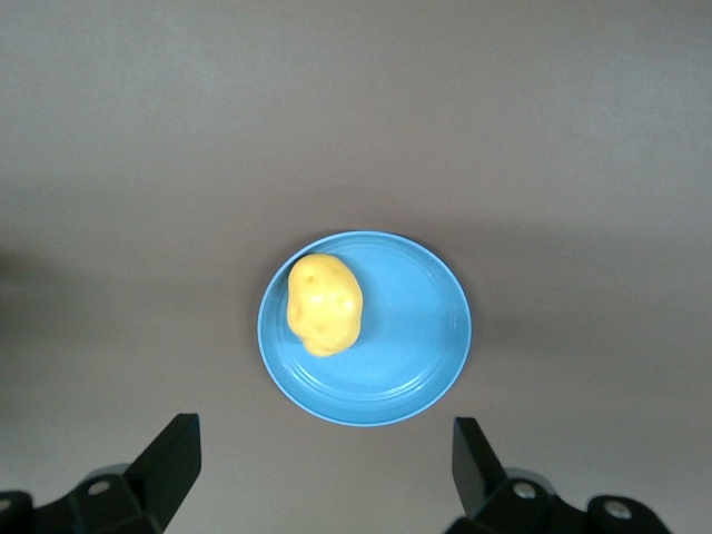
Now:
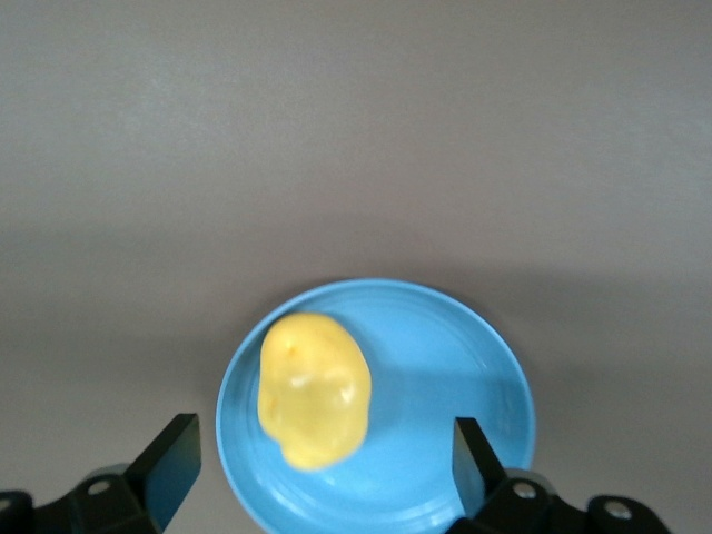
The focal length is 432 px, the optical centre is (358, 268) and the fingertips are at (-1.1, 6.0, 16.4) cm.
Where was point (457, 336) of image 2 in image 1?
[423, 272]
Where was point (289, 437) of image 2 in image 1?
[309, 334]
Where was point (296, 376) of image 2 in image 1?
[314, 295]
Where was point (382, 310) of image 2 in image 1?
[370, 252]
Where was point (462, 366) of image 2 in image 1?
[425, 293]
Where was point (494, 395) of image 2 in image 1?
[446, 314]
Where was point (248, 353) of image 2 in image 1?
[278, 283]
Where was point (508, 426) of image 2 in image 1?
[455, 336]
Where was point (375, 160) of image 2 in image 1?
[367, 142]
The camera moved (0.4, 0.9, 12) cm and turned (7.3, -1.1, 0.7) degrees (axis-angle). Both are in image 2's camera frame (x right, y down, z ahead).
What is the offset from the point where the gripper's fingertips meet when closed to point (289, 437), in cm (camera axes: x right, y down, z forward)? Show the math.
Same point in image 1: (309, 334)
Lens distortion: small
Corrected for the turn = (309, 334) rotated by (-7.3, 1.1, -0.7) degrees = (317, 392)
Parallax in y = 392 - 437 = -45 px
Pixels from centre = 392 - 268 = 124 px
Depth = (focal length * move down - pixels from centre * move ahead) / parallax = (432 * 0.9 - 124 * 12) / (-45) = (388.8 - 1488) / (-45) = -1099.2 / (-45) = 24.4 cm
Right of the camera = (x - centre x) * depth / focal length = (289 - 358) * 24.4 / 432 = -3.9 cm
Down from the camera = (y - centre y) * depth / focal length = (437 - 268) * 24.4 / 432 = 9.5 cm
Offset = (right, down, depth) - fingertips = (-3.9, 9.5, 24.4) - (-1.1, 6.0, 16.4) = (-2.8, 3.5, 8.0) cm
Is that point where the fingertips would close? no
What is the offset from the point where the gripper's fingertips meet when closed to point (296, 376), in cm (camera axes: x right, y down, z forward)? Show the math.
Same point in image 1: (314, 295)
Lens distortion: small
Corrected for the turn = (314, 295) rotated by (-7.3, 1.1, -0.7) degrees = (322, 351)
Parallax in x = 322 - 296 = 26 px
Pixels from centre = 322 - 358 = -36 px
Depth = (focal length * move right - pixels from centre * move ahead) / parallax = (432 * 0.4 - (-36) * 12) / 26 = (172.8 - (-432)) / 26 = 604.8 / 26 = 23.3 cm
Right of the camera = (x - centre x) * depth / focal length = (296 - 358) * 23.3 / 432 = -3.3 cm
Down from the camera = (y - centre y) * depth / focal length = (376 - 268) * 23.3 / 432 = 5.8 cm
Offset = (right, down, depth) - fingertips = (-3.3, 5.8, 23.3) - (-1.1, 6.0, 16.4) = (-2.2, -0.2, 6.9) cm
Is that point where the fingertips would close? no
